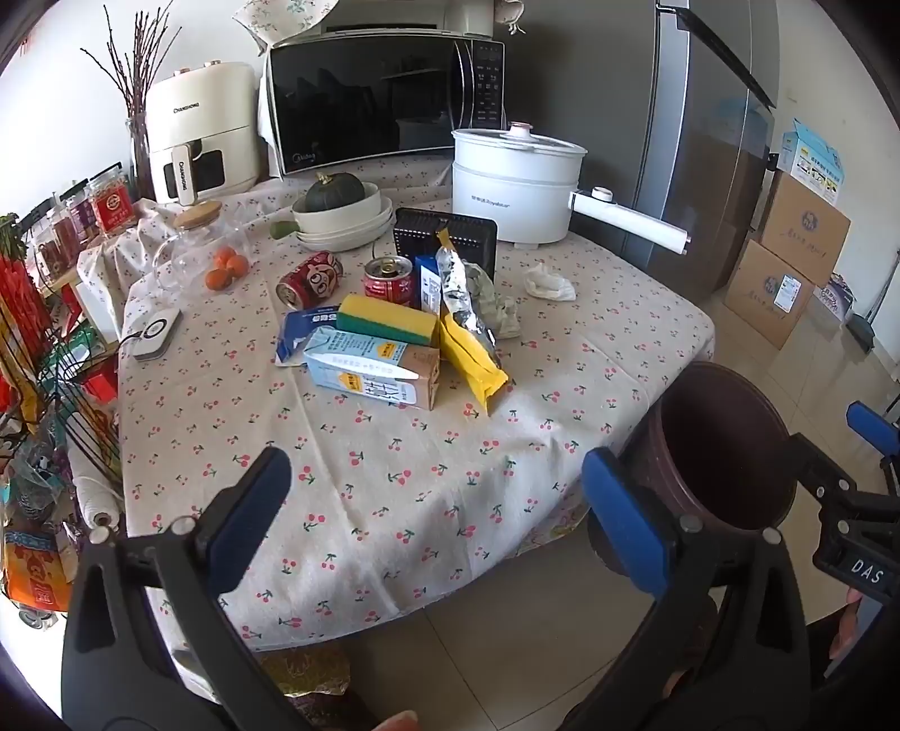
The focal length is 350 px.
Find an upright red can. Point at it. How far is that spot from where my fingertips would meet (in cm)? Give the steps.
Where the fingertips would meet: pixel (434, 444), depth ≈ 13.1 cm
Upright red can: pixel (390, 279), depth ≈ 31.6 cm
Ahead = object depth − fingertip depth = 31.6 − 13.1 = 18.5 cm
Right of the fingertips ≈ -4.2 cm
Down from the fingertips ≈ -10.4 cm
Distance = √(ahead² + right² + down²) = √(18.5² + (-4.2)² + (-10.4)²) = 21.6 cm
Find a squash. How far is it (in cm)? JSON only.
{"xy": [334, 193], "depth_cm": 48.9}
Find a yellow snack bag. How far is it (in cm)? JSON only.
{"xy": [470, 349], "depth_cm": 29.0}
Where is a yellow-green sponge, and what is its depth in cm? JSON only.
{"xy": [388, 321], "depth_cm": 30.2}
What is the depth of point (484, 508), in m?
0.251
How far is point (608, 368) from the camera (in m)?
0.329
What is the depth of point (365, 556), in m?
0.206
